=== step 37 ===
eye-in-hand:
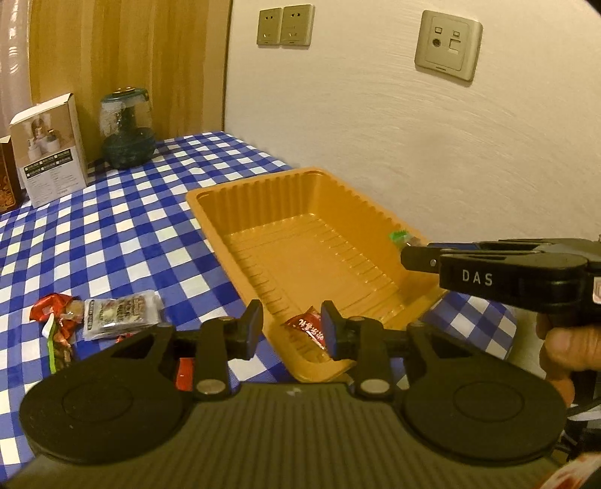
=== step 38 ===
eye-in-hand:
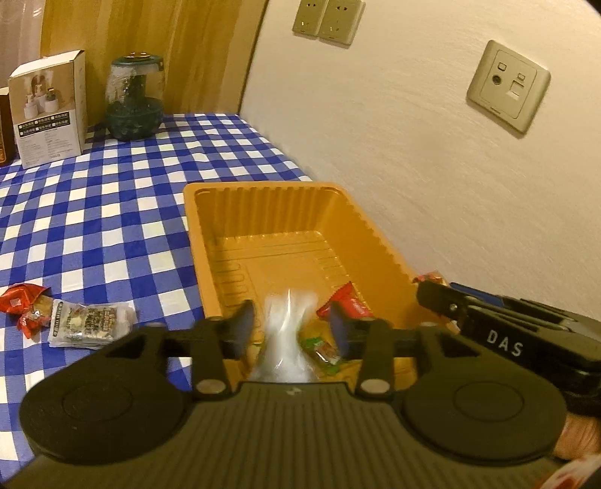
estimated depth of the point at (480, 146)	258 mm
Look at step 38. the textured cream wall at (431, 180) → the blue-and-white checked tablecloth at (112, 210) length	423 mm
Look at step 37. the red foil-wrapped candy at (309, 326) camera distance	256 mm
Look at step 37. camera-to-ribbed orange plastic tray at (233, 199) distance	360 mm
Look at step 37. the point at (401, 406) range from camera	53 mm
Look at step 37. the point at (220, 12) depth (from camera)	527 mm
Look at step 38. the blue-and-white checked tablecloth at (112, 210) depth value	324 mm
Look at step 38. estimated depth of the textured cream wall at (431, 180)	323 mm
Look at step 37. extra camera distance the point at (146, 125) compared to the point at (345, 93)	87 mm
